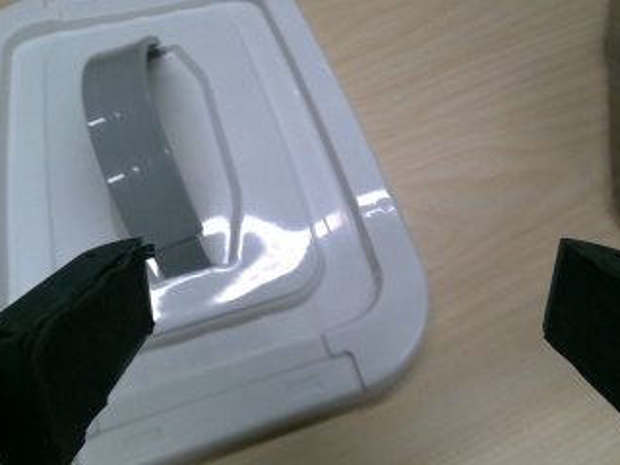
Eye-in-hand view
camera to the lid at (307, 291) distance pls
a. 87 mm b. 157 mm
b
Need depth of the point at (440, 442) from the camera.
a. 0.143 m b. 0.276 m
a
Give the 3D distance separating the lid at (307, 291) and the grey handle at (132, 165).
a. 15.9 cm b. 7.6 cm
b
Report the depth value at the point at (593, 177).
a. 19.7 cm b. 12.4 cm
a
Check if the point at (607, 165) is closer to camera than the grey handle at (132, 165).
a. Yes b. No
b
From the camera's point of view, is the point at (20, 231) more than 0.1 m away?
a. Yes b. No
a
